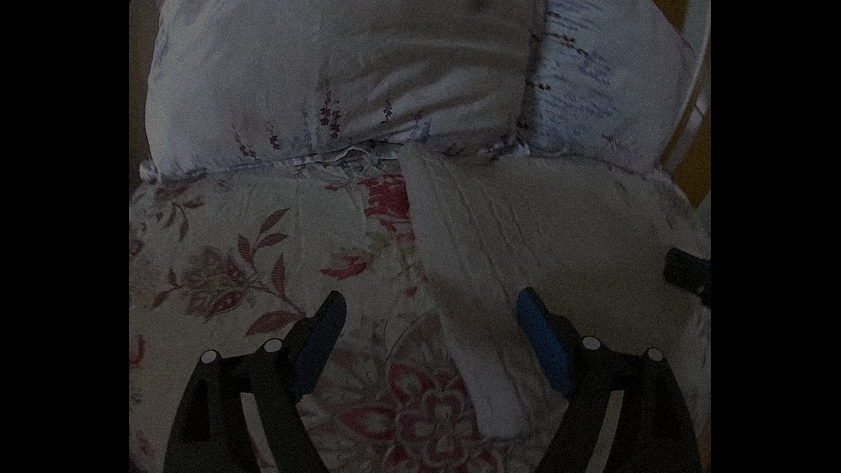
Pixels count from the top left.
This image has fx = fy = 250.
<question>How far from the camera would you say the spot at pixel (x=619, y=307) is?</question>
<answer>0.122m</answer>
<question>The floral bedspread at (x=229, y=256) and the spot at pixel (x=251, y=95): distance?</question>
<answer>0.150m</answer>
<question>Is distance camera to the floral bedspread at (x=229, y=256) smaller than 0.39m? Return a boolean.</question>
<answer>True</answer>
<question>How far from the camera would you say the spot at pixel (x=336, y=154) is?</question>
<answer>0.266m</answer>
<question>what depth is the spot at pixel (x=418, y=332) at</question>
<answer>0.159m</answer>
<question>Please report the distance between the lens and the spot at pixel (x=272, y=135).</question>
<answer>0.211m</answer>
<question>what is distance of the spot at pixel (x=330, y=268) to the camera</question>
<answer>0.184m</answer>
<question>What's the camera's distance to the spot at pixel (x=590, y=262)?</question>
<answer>0.142m</answer>
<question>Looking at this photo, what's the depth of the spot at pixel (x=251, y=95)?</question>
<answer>0.170m</answer>
